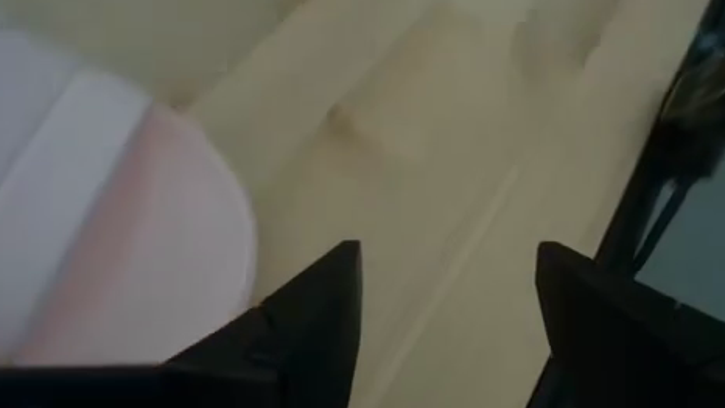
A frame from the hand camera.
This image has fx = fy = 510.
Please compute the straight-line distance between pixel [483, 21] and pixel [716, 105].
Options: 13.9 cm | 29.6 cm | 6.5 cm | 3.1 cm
13.9 cm
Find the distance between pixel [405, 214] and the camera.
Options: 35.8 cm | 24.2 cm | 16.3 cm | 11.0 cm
24.2 cm
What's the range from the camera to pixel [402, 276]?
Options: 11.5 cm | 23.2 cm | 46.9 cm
23.2 cm
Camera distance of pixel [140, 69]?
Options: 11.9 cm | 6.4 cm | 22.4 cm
22.4 cm
